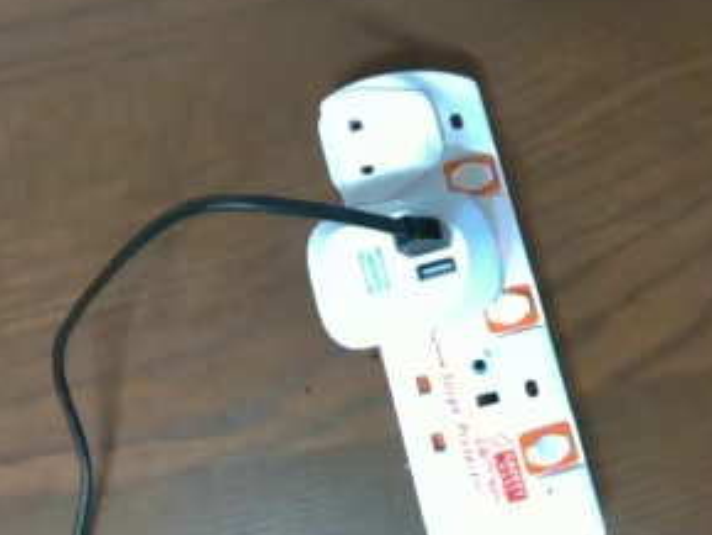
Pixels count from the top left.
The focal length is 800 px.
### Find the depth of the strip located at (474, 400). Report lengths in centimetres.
I'd say 31.2 centimetres.

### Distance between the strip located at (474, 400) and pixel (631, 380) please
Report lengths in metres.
Estimated: 0.070 metres.

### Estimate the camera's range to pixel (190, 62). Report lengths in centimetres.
36.8 centimetres, roughly.

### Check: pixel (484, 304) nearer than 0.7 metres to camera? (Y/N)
Y

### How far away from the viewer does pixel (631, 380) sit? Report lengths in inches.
It's 13.0 inches away.

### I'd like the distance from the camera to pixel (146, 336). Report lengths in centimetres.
Somewhere near 35.9 centimetres.

